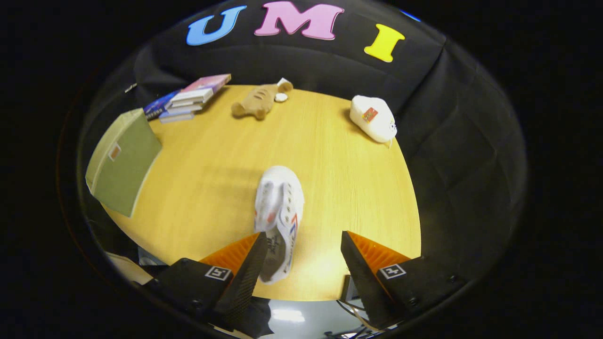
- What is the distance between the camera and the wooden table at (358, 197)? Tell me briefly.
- Depth: 0.319 m.
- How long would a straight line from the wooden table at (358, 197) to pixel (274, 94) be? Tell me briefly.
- Looks like 0.456 m.
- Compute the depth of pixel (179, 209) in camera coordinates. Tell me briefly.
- 0.238 m.
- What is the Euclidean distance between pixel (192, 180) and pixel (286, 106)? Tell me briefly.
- Roughly 0.395 m in a straight line.
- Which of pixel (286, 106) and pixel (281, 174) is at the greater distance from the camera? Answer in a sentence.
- Pixel (286, 106) is more distant.
